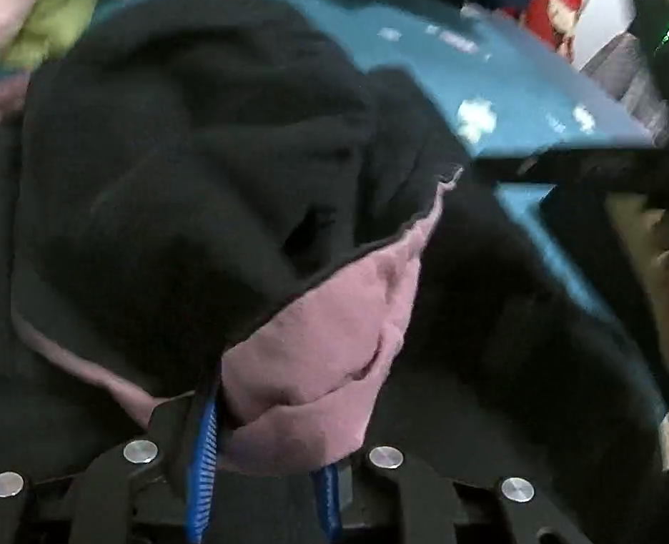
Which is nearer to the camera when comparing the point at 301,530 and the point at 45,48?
the point at 301,530

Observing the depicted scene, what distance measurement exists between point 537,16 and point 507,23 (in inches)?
12.45

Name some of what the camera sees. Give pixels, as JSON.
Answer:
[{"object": "large black jacket", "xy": [190, 144]}]

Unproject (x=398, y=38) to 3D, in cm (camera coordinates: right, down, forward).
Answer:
(14.7, -47.4, 81.0)

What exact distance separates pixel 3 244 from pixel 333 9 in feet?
2.759

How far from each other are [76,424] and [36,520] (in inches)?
4.23

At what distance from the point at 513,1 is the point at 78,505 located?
118.5cm

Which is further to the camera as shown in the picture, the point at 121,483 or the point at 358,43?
the point at 358,43

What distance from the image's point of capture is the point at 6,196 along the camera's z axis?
21.3 centimetres

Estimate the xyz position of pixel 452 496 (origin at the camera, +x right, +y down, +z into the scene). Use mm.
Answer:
(23, 40, 71)

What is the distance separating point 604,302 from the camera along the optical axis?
0.445 m

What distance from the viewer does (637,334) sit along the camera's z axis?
41.1 cm

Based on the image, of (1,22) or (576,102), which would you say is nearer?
(1,22)

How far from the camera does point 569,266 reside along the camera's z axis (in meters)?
0.466

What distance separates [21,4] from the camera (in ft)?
0.953

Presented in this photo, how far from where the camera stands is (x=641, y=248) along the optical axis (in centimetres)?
39.9

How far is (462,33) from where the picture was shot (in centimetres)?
104.3

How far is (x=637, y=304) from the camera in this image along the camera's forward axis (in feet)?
1.347
